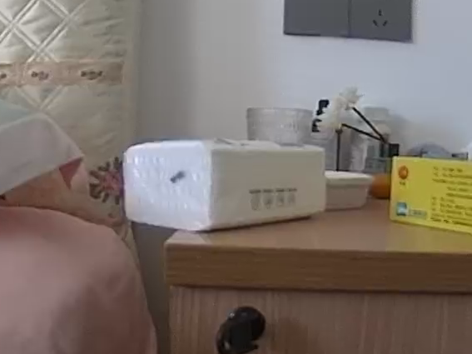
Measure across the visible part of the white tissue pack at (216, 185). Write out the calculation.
Real span ≈ 15.7 cm
Edges: (124, 185), (325, 185)
Span in the image = 325 - 124 = 201 px
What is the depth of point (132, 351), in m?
0.538
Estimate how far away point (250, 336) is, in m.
0.364
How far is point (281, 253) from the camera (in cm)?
36.1
